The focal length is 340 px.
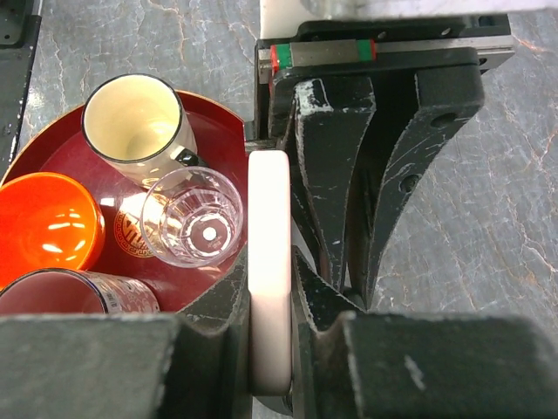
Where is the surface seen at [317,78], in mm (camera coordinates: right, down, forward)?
(11, -37, 95)

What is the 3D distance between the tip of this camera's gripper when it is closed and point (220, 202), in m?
0.189

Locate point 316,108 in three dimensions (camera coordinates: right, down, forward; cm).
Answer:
(1.1, -2.8, 9.3)

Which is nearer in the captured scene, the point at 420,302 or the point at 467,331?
the point at 467,331

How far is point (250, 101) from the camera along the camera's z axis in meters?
0.407

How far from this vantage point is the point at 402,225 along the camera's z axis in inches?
14.63

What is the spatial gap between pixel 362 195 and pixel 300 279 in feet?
0.188

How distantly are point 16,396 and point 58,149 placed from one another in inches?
16.70

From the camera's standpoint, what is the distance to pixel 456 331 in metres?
0.034

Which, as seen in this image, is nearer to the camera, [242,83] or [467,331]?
[467,331]

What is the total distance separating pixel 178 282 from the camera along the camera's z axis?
0.346 metres

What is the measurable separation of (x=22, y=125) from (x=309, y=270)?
43.3cm

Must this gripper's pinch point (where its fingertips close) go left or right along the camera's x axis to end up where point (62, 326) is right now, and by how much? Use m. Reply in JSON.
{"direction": "left", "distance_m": 0.020}

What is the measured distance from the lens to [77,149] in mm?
381

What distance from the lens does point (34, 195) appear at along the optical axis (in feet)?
1.054

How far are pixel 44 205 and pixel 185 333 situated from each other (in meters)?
0.360

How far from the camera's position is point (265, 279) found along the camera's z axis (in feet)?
0.304

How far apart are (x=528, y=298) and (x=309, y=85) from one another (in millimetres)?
385

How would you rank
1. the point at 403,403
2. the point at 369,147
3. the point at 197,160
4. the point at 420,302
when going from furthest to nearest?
the point at 420,302 > the point at 197,160 > the point at 369,147 > the point at 403,403

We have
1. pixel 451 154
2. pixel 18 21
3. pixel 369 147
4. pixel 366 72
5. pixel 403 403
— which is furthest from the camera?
pixel 18 21

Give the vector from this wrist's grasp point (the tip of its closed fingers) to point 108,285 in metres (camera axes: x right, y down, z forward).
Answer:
(-0.123, 0.035, 0.100)

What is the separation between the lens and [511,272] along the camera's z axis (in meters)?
0.361

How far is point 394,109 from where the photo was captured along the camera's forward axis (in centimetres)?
11.1

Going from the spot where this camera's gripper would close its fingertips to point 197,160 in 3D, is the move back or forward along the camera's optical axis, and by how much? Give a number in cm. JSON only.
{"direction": "forward", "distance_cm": 15.9}

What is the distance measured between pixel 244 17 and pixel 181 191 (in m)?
0.265

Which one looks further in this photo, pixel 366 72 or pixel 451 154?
pixel 451 154

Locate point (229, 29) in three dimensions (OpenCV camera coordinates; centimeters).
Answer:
(-6.1, -23.1, 43.3)
